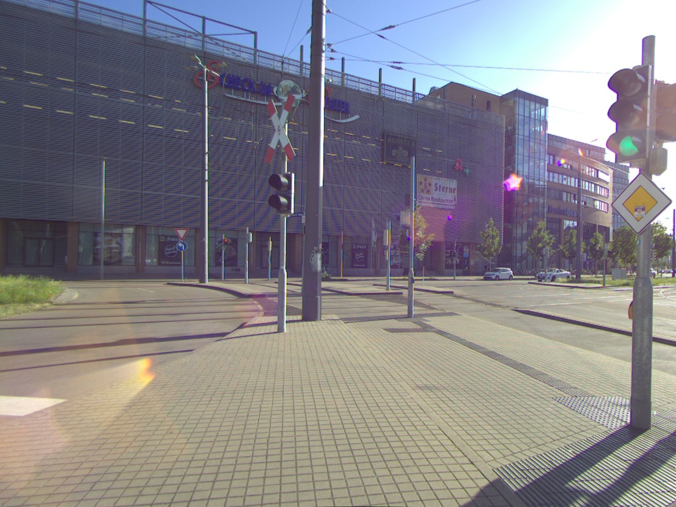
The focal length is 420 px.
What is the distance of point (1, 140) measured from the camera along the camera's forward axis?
3630cm

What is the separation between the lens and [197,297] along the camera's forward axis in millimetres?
16176

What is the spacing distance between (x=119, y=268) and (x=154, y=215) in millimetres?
5723

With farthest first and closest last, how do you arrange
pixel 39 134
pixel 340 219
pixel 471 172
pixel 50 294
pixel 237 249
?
pixel 471 172
pixel 340 219
pixel 237 249
pixel 39 134
pixel 50 294

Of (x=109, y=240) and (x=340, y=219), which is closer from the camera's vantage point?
(x=109, y=240)

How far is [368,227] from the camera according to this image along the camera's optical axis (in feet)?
170

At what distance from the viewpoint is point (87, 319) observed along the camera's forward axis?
1033 centimetres

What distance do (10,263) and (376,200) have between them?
3689 centimetres

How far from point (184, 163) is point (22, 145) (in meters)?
12.6

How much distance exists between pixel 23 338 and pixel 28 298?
7777 millimetres

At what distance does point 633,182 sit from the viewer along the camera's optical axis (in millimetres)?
3776

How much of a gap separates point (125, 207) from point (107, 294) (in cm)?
2669

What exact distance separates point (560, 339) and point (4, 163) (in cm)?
4360

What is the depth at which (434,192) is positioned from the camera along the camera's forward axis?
56.3 m

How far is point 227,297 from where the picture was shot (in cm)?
1661

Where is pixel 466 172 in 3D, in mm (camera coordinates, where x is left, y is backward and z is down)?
(-18514, -58771, -11223)

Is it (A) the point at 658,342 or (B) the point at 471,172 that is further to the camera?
(B) the point at 471,172

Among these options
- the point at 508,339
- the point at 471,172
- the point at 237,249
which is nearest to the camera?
the point at 508,339

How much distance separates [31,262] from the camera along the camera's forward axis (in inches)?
1551

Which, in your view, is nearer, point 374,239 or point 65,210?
point 65,210

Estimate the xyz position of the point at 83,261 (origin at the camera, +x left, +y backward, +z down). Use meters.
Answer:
(22.94, -39.34, 0.72)

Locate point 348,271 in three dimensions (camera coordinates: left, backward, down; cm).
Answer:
(-130, -4829, 201)

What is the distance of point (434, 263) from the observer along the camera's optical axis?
192 ft
